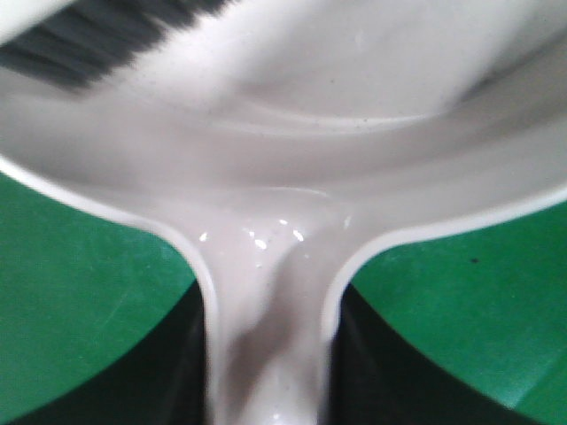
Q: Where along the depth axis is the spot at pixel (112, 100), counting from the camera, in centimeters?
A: 15.6 cm.
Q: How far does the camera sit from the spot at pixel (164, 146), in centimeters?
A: 15.1 cm.
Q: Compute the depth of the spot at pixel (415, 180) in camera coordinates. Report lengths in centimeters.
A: 13.0 cm.
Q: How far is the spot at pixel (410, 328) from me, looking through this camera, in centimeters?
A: 19.7 cm.
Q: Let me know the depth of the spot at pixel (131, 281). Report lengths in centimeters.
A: 19.9 cm.
